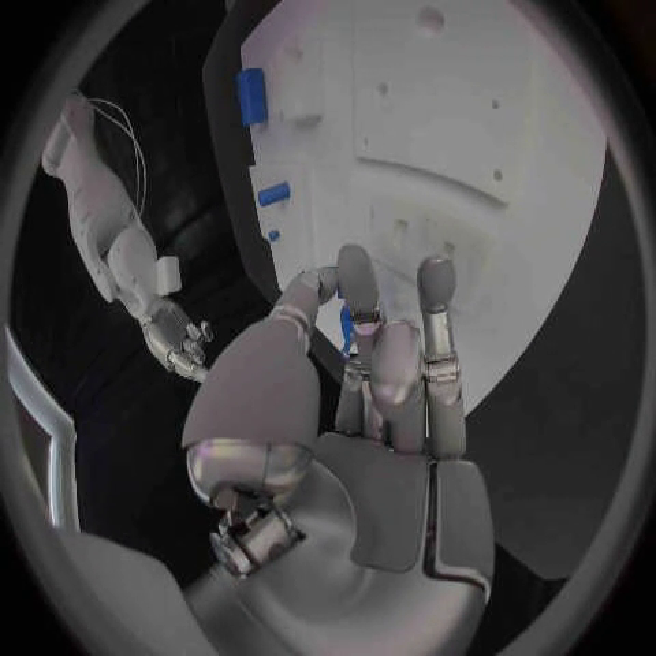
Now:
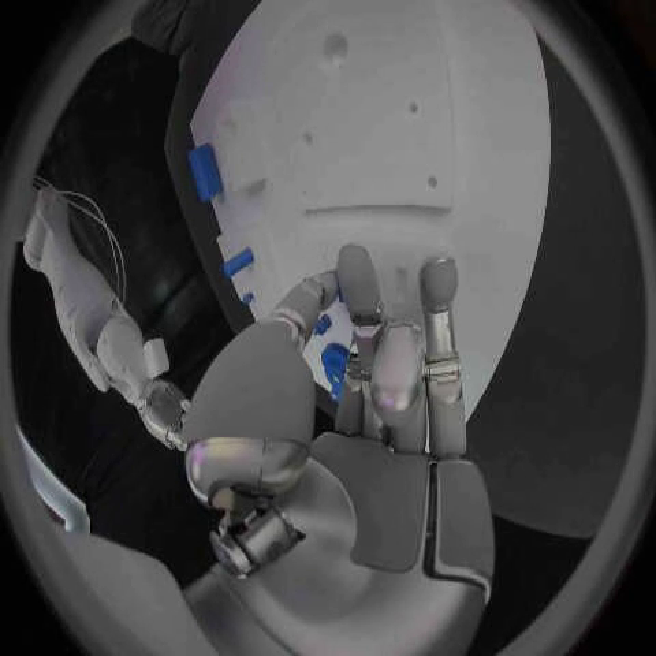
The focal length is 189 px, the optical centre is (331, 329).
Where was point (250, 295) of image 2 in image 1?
[276, 233]
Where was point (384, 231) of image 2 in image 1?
[440, 203]
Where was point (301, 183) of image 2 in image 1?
[363, 130]
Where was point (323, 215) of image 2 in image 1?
[379, 167]
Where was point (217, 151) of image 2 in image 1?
[270, 78]
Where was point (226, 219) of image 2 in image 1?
[264, 149]
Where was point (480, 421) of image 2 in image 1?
[482, 418]
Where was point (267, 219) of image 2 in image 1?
[314, 157]
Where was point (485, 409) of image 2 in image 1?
[490, 407]
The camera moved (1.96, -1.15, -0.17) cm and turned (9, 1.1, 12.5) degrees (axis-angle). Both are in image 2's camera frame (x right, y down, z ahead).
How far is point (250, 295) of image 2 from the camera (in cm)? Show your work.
In image 1: (276, 233)
Lens distortion: too large to triangulate
Depth by eye: about 26.8 cm
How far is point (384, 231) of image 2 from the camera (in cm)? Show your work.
In image 1: (440, 203)
Lens distortion: too large to triangulate
Depth by eye: about 10.9 cm
